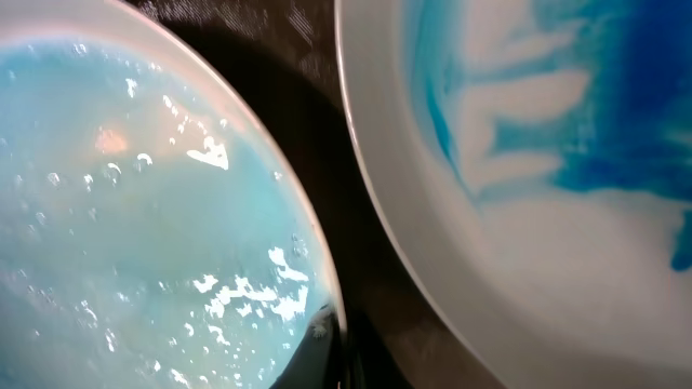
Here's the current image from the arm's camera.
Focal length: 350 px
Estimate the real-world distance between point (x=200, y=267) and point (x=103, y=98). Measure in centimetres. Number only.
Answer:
6.0
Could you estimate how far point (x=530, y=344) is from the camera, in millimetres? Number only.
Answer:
96
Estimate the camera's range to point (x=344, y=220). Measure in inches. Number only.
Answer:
4.0
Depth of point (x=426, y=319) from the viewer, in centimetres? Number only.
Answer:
10.2
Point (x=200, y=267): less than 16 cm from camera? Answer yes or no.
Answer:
Yes
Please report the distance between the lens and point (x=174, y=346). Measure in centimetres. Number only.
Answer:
12.2
